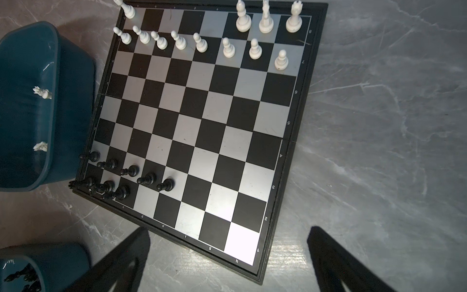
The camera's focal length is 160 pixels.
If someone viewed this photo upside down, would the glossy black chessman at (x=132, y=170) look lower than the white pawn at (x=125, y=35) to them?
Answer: no
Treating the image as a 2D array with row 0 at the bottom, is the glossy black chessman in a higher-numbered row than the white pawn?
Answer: no
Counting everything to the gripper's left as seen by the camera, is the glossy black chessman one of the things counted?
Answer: yes
